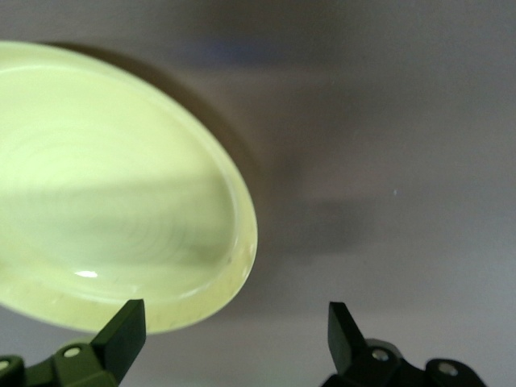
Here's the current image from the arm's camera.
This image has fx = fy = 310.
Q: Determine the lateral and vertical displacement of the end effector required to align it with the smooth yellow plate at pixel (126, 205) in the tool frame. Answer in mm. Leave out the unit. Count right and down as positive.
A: (-65, -52)
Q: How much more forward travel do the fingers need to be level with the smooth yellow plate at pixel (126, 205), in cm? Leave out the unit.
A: 1.9
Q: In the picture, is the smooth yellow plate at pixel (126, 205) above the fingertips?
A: yes
